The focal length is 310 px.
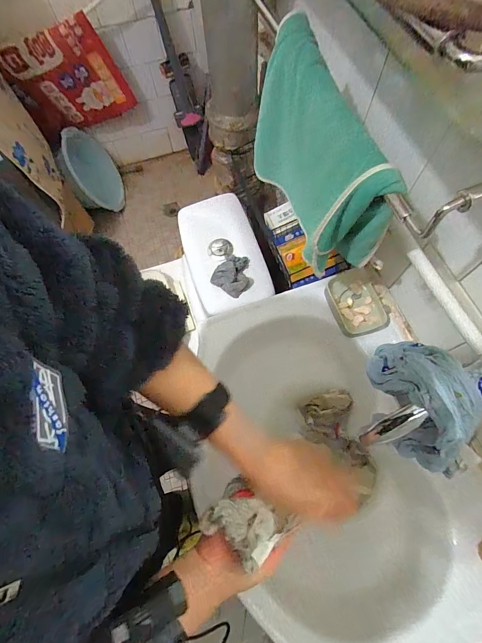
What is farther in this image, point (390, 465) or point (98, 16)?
point (98, 16)

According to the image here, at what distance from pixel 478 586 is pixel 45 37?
1969 mm

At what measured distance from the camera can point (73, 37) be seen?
1.233 meters

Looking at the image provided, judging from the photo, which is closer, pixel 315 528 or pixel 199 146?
pixel 315 528

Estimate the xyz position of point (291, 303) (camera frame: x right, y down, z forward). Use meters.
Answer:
(0.104, -0.035, 0.640)

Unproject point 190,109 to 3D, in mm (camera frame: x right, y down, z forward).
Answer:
(-250, -1038, 1568)

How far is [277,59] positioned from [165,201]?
1471mm

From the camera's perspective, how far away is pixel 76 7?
123.8cm

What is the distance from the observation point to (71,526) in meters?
0.196

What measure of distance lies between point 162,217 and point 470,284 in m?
1.629

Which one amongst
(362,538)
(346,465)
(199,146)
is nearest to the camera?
(362,538)

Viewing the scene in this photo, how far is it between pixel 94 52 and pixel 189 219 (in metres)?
1.011

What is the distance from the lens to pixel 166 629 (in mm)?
278

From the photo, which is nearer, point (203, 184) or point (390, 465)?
point (390, 465)

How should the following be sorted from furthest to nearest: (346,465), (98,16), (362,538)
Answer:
1. (98,16)
2. (346,465)
3. (362,538)

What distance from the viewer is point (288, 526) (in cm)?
35.5

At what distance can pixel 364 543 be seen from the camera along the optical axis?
54.6cm

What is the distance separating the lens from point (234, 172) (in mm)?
901

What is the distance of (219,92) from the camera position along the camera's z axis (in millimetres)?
794

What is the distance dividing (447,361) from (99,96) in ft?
5.871

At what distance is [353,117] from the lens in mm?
345

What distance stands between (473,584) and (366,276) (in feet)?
1.712

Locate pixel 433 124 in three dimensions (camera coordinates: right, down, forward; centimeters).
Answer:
(24.8, -25.3, 41.1)
